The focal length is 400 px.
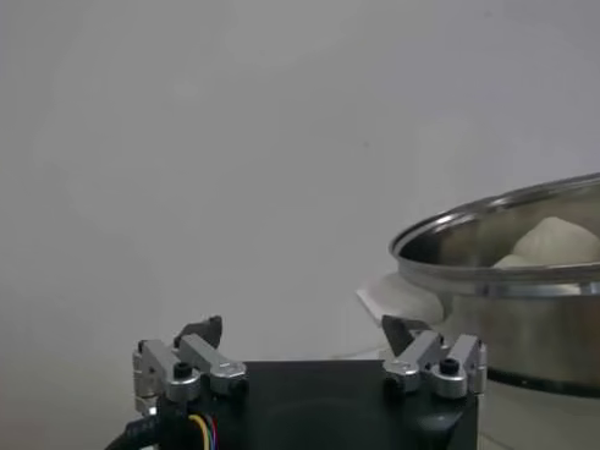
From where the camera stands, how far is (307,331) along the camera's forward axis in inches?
26.06

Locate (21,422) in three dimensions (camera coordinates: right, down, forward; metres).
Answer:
(-0.481, 0.340, 0.660)

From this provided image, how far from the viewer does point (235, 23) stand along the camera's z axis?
0.60 meters

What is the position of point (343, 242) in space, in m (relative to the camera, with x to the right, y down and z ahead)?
(0.069, 0.028, 0.648)

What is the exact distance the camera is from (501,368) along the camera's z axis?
25.1 centimetres

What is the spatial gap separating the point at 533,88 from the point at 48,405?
0.95 metres

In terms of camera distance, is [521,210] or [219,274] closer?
[521,210]

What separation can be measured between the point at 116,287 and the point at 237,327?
208 mm

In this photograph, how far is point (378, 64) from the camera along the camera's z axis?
620 millimetres

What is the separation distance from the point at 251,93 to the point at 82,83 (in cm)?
26.1

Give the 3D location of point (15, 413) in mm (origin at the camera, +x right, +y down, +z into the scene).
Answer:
(-490, 324, 659)

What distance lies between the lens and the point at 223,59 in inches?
23.94

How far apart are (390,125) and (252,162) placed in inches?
8.74

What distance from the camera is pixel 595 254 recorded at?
361mm

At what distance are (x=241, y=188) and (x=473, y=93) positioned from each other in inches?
15.31

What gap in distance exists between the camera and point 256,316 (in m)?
0.66

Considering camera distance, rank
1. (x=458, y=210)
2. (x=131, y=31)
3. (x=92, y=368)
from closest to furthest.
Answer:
(x=458, y=210) → (x=131, y=31) → (x=92, y=368)

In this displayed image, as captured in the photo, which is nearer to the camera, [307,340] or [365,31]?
[365,31]

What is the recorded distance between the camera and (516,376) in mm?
243

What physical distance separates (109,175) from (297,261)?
1.075 feet

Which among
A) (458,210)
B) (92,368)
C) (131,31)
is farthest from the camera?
(92,368)

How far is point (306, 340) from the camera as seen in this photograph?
663 mm

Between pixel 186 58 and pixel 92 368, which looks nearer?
pixel 186 58
